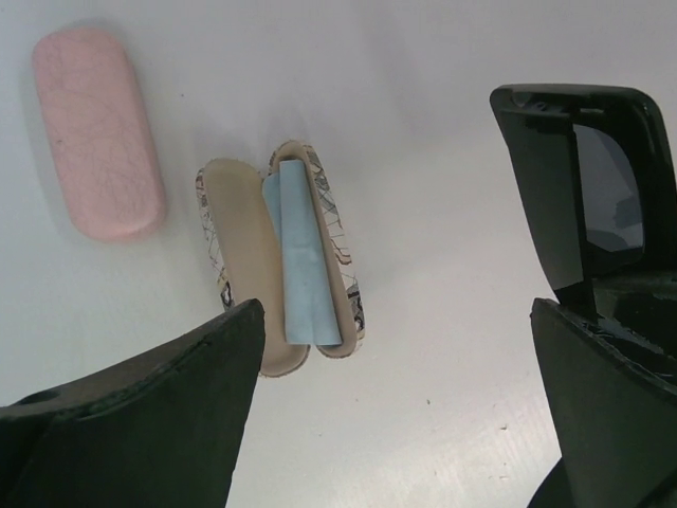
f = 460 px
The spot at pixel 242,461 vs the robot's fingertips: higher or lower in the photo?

In the photo, the spot at pixel 242,461 appears lower than the robot's fingertips.

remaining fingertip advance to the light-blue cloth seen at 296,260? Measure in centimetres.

Roughly 13.1 cm ahead of the tips.

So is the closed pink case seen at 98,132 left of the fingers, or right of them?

Left, that's it.

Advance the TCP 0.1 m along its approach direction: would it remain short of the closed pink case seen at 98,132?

yes

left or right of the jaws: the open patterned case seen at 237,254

Left, judging by the image.

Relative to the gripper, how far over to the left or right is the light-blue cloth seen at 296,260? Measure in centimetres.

For the light-blue cloth seen at 296,260: 7.7 cm left.

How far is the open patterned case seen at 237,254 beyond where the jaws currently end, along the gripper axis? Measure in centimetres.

11.9 cm in the pointing direction.

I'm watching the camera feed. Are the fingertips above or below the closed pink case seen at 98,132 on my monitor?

In the photo, the fingertips are below the closed pink case seen at 98,132.

